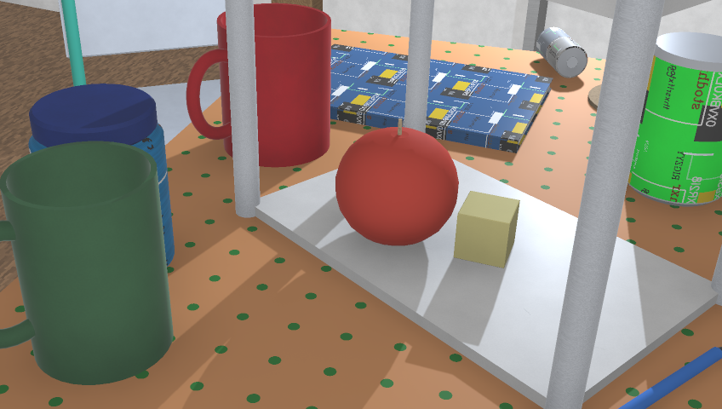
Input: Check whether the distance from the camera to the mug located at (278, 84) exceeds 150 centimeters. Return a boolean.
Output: False
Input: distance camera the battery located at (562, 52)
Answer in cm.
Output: Roughly 83.3 centimeters
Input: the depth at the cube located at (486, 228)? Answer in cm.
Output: Roughly 52.1 centimeters
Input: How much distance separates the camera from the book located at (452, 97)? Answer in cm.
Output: Roughly 76.4 centimeters
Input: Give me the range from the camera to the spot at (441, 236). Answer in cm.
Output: Roughly 56.2 centimeters
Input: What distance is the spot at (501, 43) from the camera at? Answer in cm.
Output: Roughly 317.7 centimeters
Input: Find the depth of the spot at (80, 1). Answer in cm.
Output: Roughly 186.2 centimeters
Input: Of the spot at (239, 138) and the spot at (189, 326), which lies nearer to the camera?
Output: The spot at (189, 326)
